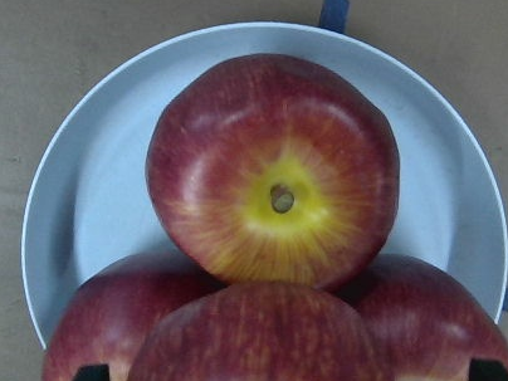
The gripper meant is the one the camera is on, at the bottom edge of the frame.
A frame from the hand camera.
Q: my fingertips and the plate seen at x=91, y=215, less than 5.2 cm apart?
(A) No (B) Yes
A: A
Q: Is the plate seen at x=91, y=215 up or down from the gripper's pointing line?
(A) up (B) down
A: A
